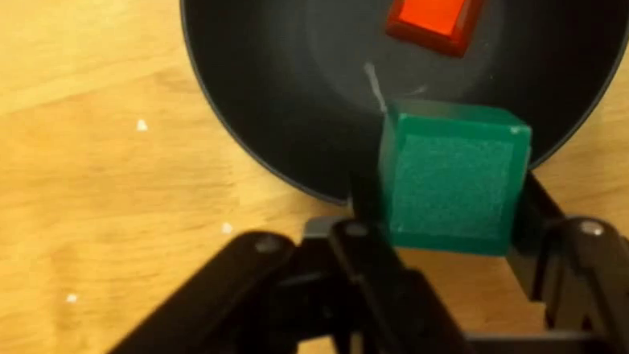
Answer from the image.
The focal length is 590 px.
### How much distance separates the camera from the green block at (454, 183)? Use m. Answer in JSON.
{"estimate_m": 0.145}

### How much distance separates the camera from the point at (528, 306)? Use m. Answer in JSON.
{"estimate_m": 0.276}

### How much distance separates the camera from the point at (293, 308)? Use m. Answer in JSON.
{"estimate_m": 0.118}

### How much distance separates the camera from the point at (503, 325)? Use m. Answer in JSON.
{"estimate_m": 0.278}

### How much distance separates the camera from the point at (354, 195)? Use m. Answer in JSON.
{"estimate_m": 0.145}

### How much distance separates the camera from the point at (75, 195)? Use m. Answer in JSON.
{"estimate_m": 0.323}

